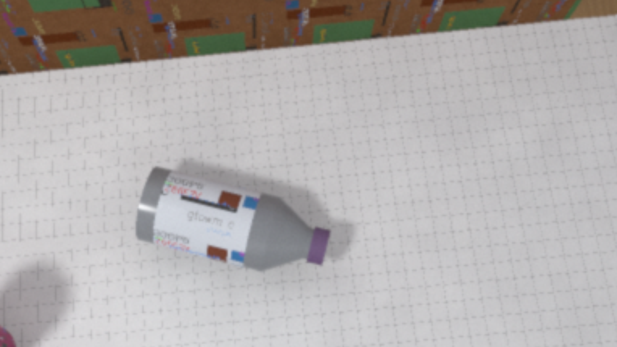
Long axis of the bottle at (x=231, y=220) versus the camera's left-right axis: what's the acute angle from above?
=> 14 deg.
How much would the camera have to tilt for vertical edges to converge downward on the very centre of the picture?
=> 20 deg.
